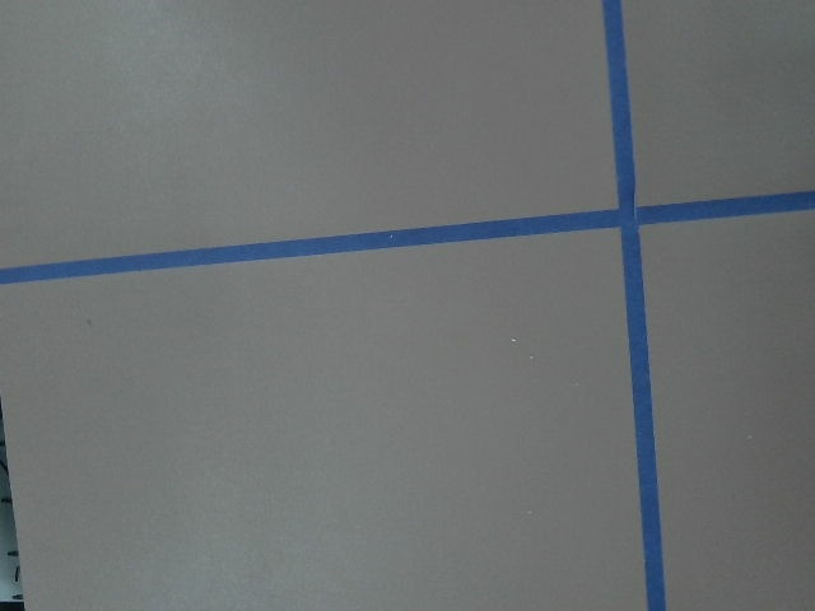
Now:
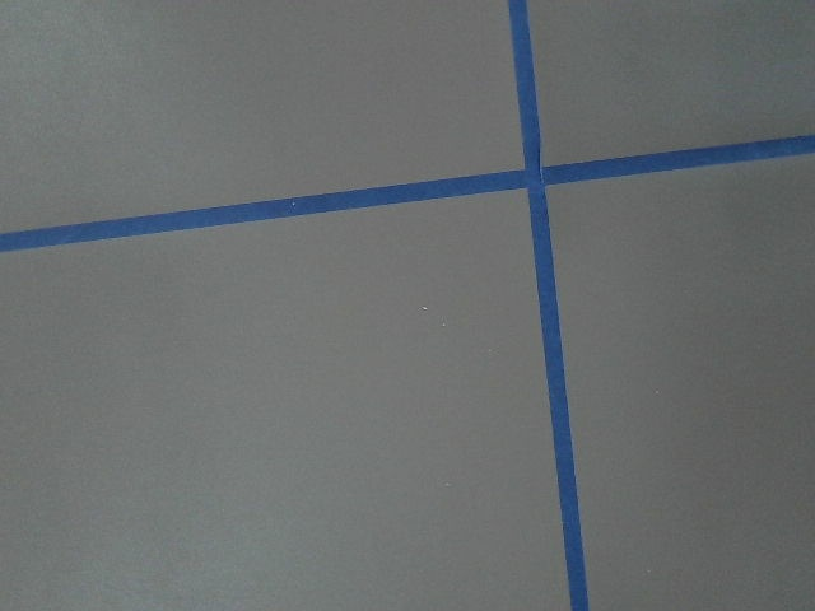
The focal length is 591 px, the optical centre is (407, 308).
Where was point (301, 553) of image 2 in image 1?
[384, 564]
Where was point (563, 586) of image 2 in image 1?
out of view
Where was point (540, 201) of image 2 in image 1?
[633, 240]
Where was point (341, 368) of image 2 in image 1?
[430, 393]
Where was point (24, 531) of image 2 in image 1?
[139, 522]
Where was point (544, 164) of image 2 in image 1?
[638, 205]
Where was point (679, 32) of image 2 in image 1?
[784, 75]
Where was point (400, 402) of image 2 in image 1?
[485, 429]
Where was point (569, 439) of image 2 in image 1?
[653, 477]
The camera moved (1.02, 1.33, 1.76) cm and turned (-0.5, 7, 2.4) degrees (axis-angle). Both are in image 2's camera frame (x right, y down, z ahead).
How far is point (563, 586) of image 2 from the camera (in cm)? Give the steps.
Same point in image 1: out of view, so can't triangulate
Estimated depth ≈ 33.3 cm
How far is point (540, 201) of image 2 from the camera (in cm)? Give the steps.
Same point in image 1: (633, 240)
Lens distortion: small
With the camera's turn undone = (633, 240) rotated by (0.5, -7, -2.4) degrees = (551, 230)
Disparity in y = 230 - 201 = 29 px
Pixels from centre = 230 - 308 = -78 px
Depth = (focal length · move down - pixels from centre · move ahead) / disparity = (591 · 1.33 - (-78) · 1.76) / 29 = (786.03 - (-137.28)) / 29 = 923.31 / 29 = 31.8 cm
